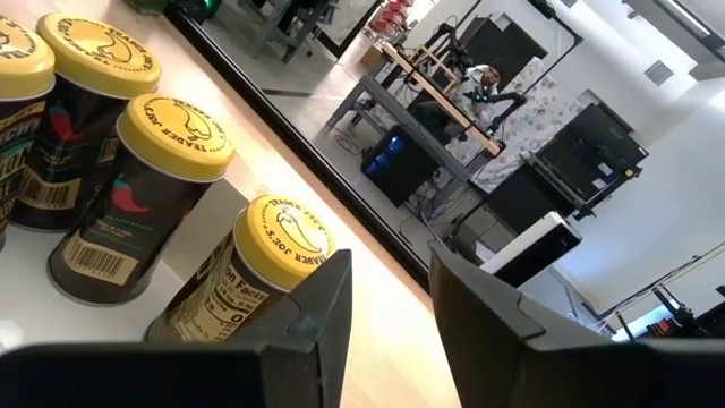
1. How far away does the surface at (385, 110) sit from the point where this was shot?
It's roughly 3.259 meters from the lens.
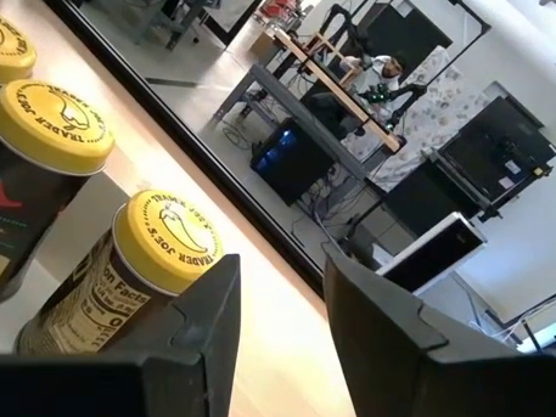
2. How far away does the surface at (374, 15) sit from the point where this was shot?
It's roughly 3.288 meters from the lens.
